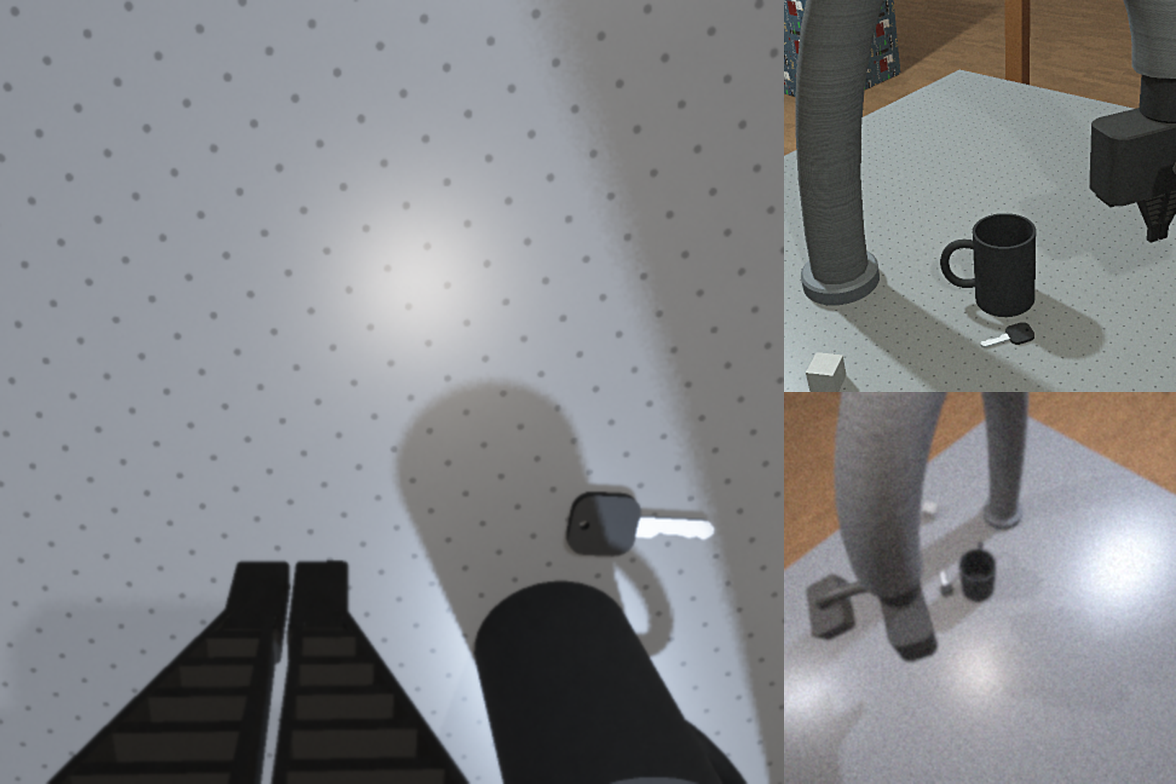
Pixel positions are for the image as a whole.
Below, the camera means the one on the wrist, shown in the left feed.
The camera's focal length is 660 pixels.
> how far behind the mug located at <583, 696>, depth-wise, is the key located at <621, 525> (cm)? Just the number.
4.5
> hey which is further back, the surface at <767, 567> or the surface at <463, 250>
surface at <767, 567>
> Estimate the distance between the camera and the surface at <736, 613>. (in cm) Just the number.
28.5
> Could you estimate how far the surface at <657, 172> is from the camera (cm)? Just the number.
22.2
> Give me the range from the camera to the surface at <139, 610>. (in cm) Just the number.
27.1
> From the camera's point of view, is the surface at <351, 659> or the surface at <552, 706> farther away?
surface at <552, 706>
